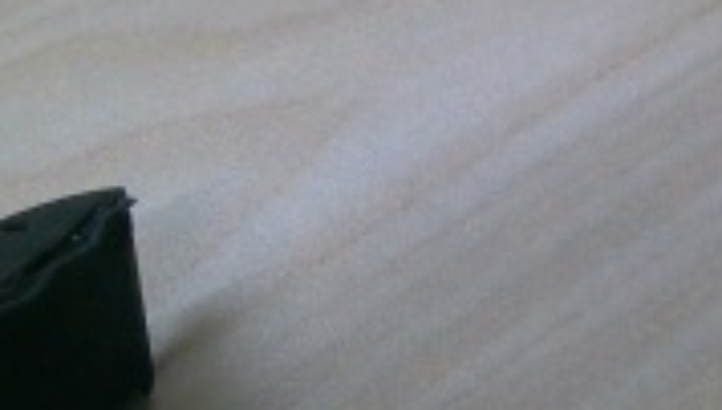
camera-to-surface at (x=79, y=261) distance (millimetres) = 78
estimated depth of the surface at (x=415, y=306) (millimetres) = 100
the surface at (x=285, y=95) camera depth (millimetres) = 114
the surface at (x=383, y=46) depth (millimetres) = 115
